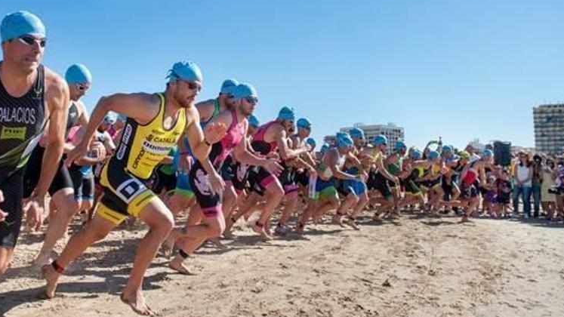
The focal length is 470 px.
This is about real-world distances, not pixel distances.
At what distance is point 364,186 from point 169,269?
20.8ft

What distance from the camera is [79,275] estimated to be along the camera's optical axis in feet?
16.6

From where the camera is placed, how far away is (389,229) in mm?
10253

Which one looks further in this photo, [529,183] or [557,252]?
[529,183]

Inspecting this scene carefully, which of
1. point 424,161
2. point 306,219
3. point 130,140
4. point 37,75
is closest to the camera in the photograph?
point 37,75

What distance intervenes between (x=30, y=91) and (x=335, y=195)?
7.65 metres

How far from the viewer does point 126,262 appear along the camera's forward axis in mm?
5931

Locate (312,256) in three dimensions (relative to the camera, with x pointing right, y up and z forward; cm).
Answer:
(44, -138, 663)

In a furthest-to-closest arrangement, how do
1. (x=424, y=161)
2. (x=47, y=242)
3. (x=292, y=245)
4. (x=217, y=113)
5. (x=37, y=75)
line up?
(x=424, y=161) → (x=292, y=245) → (x=217, y=113) → (x=47, y=242) → (x=37, y=75)

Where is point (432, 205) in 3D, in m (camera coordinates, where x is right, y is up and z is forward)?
(4.53, -1.42, 14.21)

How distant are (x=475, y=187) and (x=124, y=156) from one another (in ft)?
38.9

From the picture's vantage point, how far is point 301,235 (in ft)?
29.1

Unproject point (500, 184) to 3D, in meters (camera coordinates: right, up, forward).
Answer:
(6.90, -0.83, 14.94)

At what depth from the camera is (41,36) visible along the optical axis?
317 cm

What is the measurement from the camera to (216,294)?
444cm

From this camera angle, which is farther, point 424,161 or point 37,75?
point 424,161

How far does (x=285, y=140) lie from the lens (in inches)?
318

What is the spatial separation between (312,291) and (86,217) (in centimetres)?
551

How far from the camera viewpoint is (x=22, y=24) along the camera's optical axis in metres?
3.08

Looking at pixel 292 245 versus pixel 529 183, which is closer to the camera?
pixel 292 245

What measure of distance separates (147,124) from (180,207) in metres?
2.54

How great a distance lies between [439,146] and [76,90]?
1253cm

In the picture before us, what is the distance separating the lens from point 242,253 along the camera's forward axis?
22.0ft
